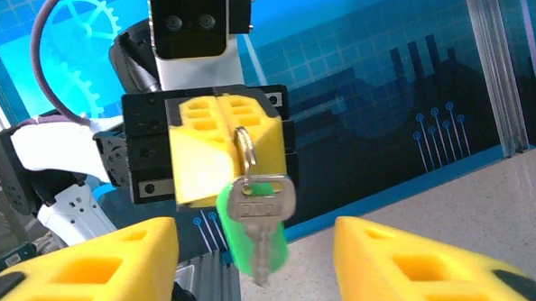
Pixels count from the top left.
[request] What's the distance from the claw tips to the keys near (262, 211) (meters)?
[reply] 0.011 m, roughly.
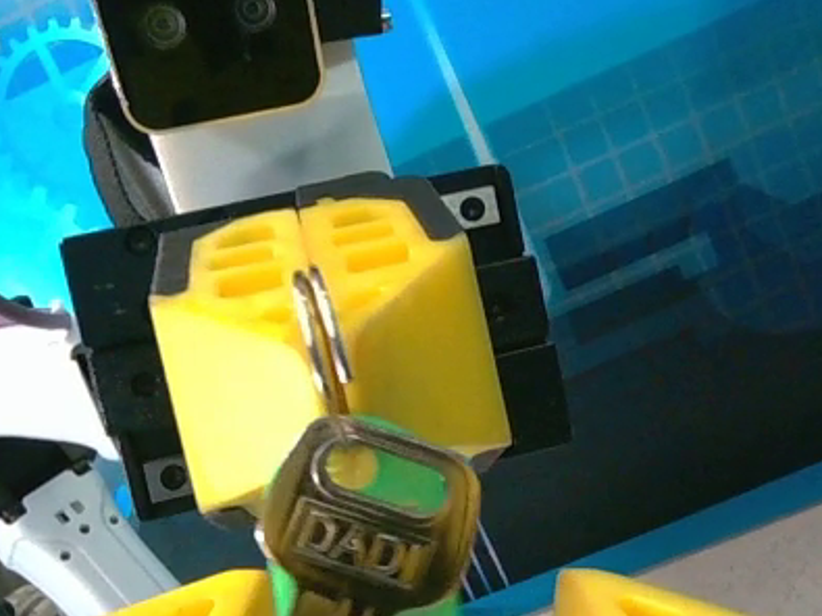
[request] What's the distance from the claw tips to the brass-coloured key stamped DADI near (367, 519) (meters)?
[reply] 0.016 m, roughly.
